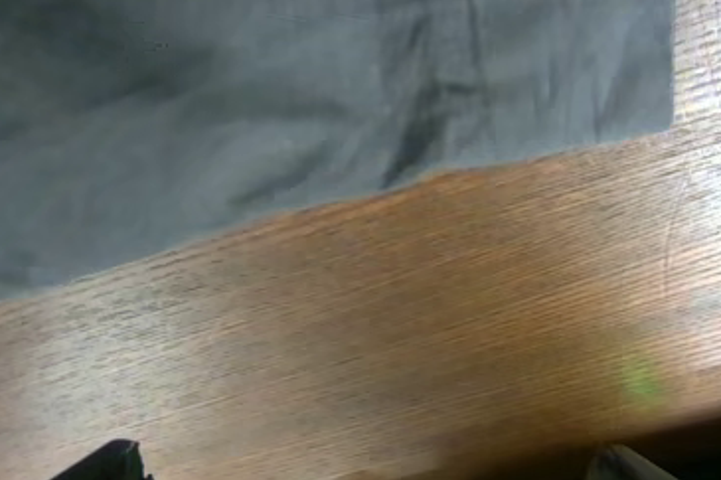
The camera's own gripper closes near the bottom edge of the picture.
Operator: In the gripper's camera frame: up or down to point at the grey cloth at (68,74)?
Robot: Up.
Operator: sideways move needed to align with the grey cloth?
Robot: Left 82 mm.
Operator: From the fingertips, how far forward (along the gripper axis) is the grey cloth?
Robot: 106 mm.
